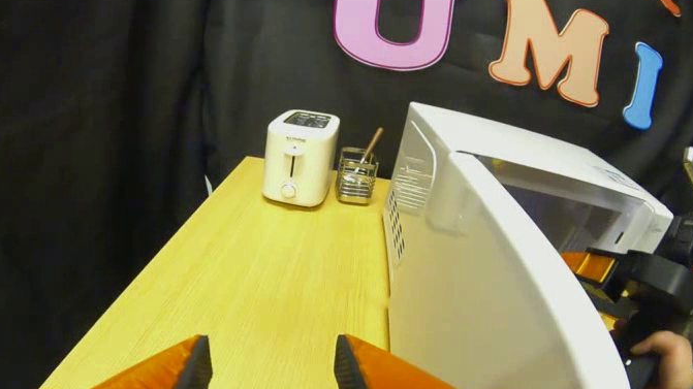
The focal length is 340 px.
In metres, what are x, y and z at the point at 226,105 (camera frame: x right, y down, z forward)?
(-0.297, -0.262, 0.771)

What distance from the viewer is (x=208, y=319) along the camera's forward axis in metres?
0.325

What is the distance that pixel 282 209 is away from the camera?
609mm

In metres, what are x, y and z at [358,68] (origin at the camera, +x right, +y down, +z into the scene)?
(0.042, -0.343, 0.745)

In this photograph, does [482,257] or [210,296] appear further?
[210,296]

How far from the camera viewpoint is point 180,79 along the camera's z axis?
67.6 centimetres

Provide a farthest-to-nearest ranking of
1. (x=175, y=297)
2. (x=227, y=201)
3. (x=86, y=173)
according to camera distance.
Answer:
(x=227, y=201)
(x=86, y=173)
(x=175, y=297)

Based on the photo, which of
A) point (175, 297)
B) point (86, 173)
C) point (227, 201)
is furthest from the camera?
point (227, 201)

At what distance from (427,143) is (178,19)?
640 millimetres

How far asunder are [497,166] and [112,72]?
0.622 meters

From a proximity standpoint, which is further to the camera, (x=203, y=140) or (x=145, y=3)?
(x=203, y=140)

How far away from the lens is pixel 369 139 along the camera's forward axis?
0.821 m

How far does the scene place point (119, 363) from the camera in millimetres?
227

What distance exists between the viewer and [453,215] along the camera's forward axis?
0.934 feet

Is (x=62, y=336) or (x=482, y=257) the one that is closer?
(x=482, y=257)

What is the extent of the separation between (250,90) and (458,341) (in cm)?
77.0

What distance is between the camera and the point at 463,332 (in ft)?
0.679

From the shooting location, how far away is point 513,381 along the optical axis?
12.9 cm

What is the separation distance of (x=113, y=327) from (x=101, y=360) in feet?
0.167

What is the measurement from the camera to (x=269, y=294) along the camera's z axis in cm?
39.3

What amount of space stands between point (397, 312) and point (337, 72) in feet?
2.070

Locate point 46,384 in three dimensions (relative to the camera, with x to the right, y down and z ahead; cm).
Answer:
(-27.1, 21.5, 16.1)

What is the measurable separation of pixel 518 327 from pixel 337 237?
0.426 m
